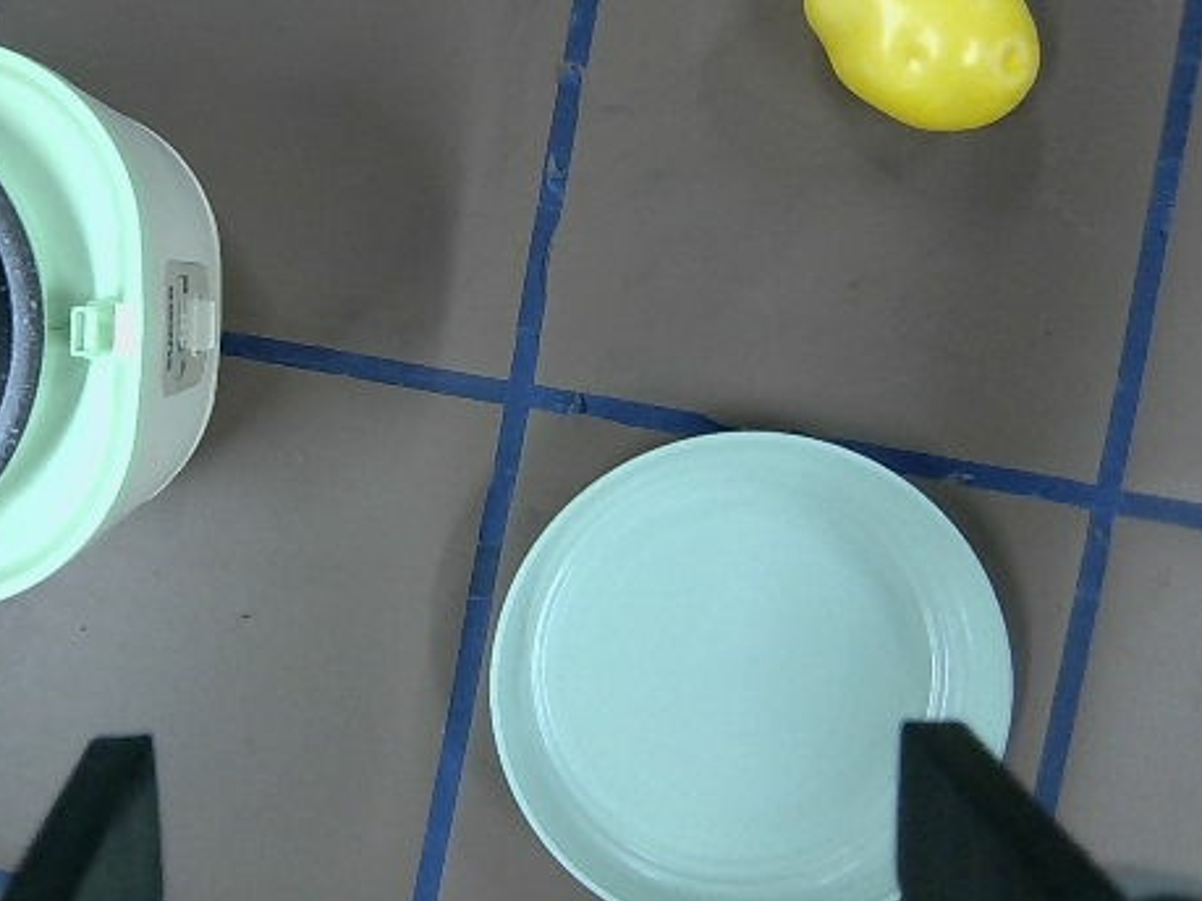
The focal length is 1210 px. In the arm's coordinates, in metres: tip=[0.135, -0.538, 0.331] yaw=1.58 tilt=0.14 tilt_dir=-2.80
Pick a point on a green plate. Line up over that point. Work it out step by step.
Green plate: at (729, 622)
Going straight down, the gripper lands at: (500, 484)
Gap right in the image ≈ 0.090 m
Gap up in the image ≈ -0.056 m
Image right, in the arm's axes = (cos(yaw), sin(yaw)) = (cos(1.58), sin(1.58)) = (-0.009, 1.000)
Image up, in the arm's axes = (-sin(yaw), cos(yaw)) = (-1.000, -0.009)
Move = gap right · image right + gap up · image up = 0.090 · (-0.009, 1.000) + (-0.056) · (-1.000, -0.009) = (0.055, 0.091) m
Goal = tip + move = (0.135, -0.538) + (0.055, 0.091) = (0.190, -0.447) m
Length of the move = √(0.055² + 0.091²) = 0.106 m
Lined up before the move (within 0.02 m)? 0.106 ≥ 0.02, so no
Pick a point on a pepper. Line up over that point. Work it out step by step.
Pepper: at (915, 11)
Going straight down, the gripper lands at: (500, 484)
Gap right in the image ≈ 0.153 m
Gap up in the image ≈ 0.175 m
Image right, in the arm's axes = (cos(yaw), sin(yaw)) = (cos(1.58), sin(1.58)) = (-0.009, 1.000)
Image up, in the arm's axes = (-sin(yaw), cos(yaw)) = (-1.000, -0.009)
Move = gap right · image right + gap up · image up = 0.153 · (-0.009, 1.000) + 0.175 · (-1.000, -0.009) = (-0.176, 0.151) m
Goal = tip + move = (0.135, -0.538) + (-0.176, 0.151) = (-0.041, -0.387) m
Length of the move = √((-0.176)² + 0.151²) = 0.232 m
Lined up before the move (within 0.02 m)? 0.232 ≥ 0.02, so no
